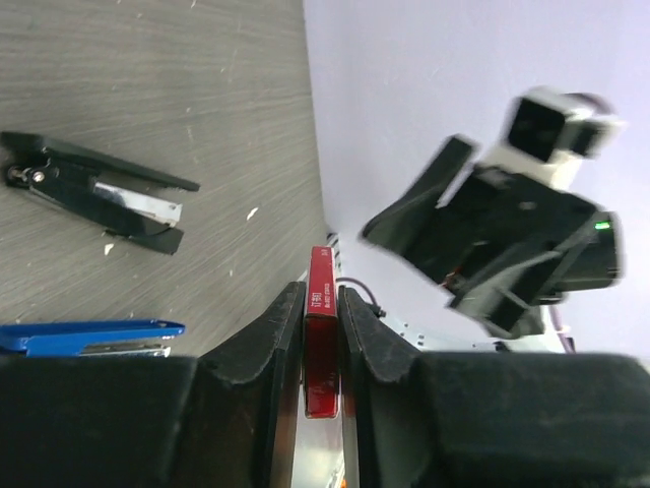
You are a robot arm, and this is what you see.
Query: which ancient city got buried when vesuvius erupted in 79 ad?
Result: pompeii
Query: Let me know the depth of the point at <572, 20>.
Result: 61.9 centimetres
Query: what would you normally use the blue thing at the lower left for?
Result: it's used to fasten sheets of paper together.
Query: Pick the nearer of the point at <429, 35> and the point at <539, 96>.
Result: the point at <539, 96>
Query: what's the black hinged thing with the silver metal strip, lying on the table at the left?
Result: a stapler
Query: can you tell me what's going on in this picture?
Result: a gripper with two dark fingers is holding a small red box-like item above a grey wood-look table with a black stapler and a blue one on it, and another robot gripper is off to the right.
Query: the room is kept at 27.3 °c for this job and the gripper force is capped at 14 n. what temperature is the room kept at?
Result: the room is kept at 27.3 °c.
